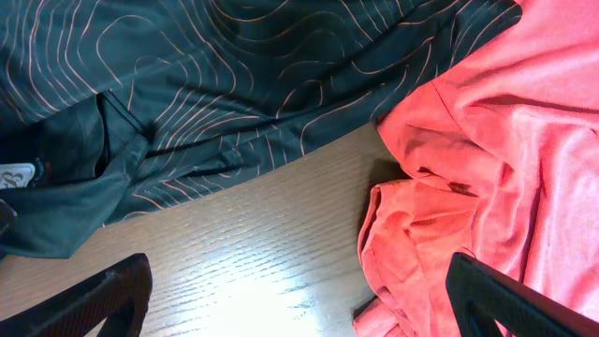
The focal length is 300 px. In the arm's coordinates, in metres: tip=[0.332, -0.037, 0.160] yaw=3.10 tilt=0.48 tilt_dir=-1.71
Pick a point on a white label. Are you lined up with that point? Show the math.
White label: at (17, 173)
Spot straight below the gripper: (287, 216)
Gap right in the picture ≈ -0.228 m
Gap up in the picture ≈ 0.035 m
Picture right, in the arm's axes = (cos(yaw), sin(yaw)) = (cos(3.10), sin(3.10)) = (-0.999, 0.042)
Picture up, in the arm's axes = (-sin(yaw), cos(yaw)) = (-0.042, -0.999)
Move = gap right × picture right + gap up × picture up = -0.228 × (-0.999, 0.042) + 0.035 × (-0.042, -0.999) = (0.226, -0.045) m
New position = tip + move = (0.332, -0.037) + (0.226, -0.045) = (0.558, -0.082) m
Distance to move = √(0.226² + (-0.045)²) = 0.230 m
Lined up (within 0.02 m)? 0.230 ≥ 0.02, so no
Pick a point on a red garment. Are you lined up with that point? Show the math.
Red garment: at (489, 134)
Spot straight below the gripper: (287, 216)
Gap right in the picture ≈ 0.170 m
Gap up in the picture ≈ 0.071 m
Picture right, in the arm's axes = (cos(yaw), sin(yaw)) = (cos(3.10), sin(3.10)) = (-0.999, 0.042)
Picture up, in the arm's axes = (-sin(yaw), cos(yaw)) = (-0.042, -0.999)
Move = gap right × picture right + gap up × picture up = 0.170 × (-0.999, 0.042) + 0.071 × (-0.042, -0.999) = (-0.173, -0.064) m
New position = tip + move = (0.332, -0.037) + (-0.173, -0.064) = (0.159, -0.101) m
Distance to move = √((-0.173)² + (-0.064)²) = 0.184 m
Lined up (within 0.02 m)? 0.184 ≥ 0.02, so no
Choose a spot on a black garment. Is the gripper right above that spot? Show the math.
Black garment: at (238, 80)
Spot straight below the gripper: (287, 216)
Gap right in the picture ≈ -0.044 m
Gap up in the picture ≈ 0.116 m
Picture right, in the arm's axes = (cos(yaw), sin(yaw)) = (cos(3.10), sin(3.10)) = (-0.999, 0.042)
Picture up, in the arm's axes = (-sin(yaw), cos(yaw)) = (-0.042, -0.999)
Move = gap right × picture right + gap up × picture up = -0.044 × (-0.999, 0.042) + 0.116 × (-0.042, -0.999) = (0.039, -0.118) m
New position = tip + move = (0.332, -0.037) + (0.039, -0.118) = (0.371, -0.155) m
Distance to move = √(0.039² + (-0.118)²) = 0.124 m
Lined up (within 0.02 m)? 0.124 ≥ 0.02, so no
